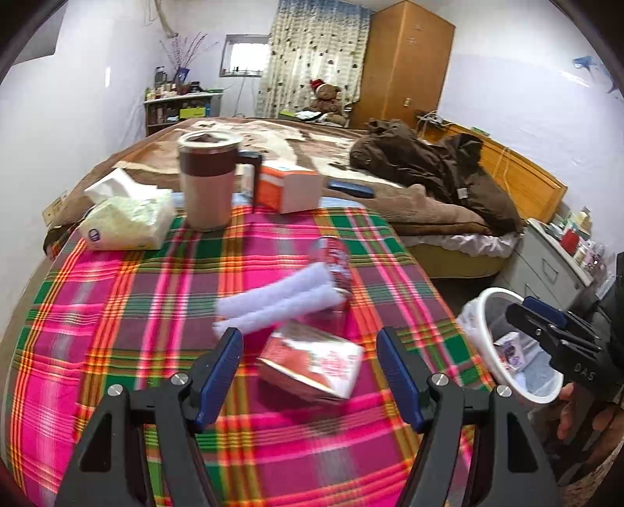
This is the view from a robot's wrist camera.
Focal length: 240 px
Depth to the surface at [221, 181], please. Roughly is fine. It's roughly 28 cm from the lens.
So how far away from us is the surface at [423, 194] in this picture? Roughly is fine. Estimated at 75 cm.
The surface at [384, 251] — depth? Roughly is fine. It's about 36 cm away.
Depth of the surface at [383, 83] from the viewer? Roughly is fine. 155 cm or so.
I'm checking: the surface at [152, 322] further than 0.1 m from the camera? yes
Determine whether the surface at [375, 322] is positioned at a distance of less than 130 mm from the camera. no
